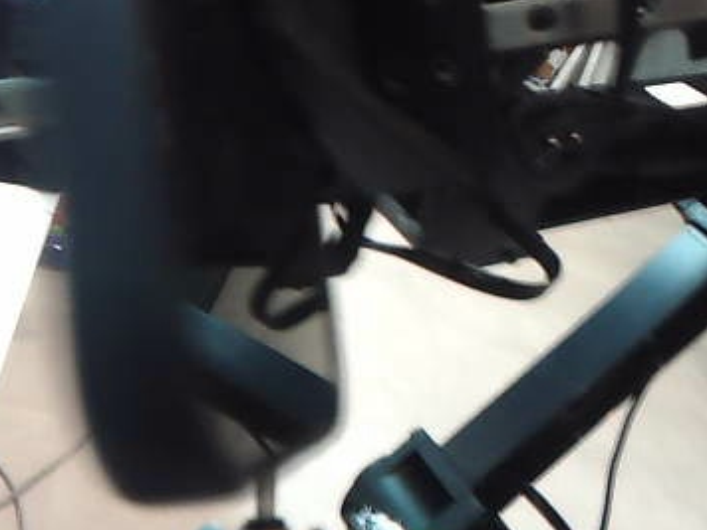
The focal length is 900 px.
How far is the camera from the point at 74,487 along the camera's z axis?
5.269 ft

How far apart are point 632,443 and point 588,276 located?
1.032m

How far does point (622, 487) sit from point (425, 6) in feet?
7.891

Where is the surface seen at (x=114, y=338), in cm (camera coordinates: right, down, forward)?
(-1.8, 0.6, 6.8)

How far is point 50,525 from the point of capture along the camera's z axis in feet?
4.993

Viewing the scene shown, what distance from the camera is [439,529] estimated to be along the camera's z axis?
0.505m

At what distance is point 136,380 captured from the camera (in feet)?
0.226

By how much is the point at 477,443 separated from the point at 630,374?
104 millimetres

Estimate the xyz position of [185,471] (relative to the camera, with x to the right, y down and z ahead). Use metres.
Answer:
(-0.014, 0.017, 0.074)

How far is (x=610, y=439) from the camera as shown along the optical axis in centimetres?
255.8

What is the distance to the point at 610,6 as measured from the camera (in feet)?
0.646

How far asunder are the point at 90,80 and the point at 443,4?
0.121 meters

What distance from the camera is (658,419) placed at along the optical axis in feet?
9.159

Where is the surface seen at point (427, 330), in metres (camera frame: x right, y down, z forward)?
(0.218, 0.191, 2.658)

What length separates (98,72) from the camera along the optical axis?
0.069m

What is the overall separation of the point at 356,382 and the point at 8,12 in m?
1.534

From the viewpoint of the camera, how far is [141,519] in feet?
5.269
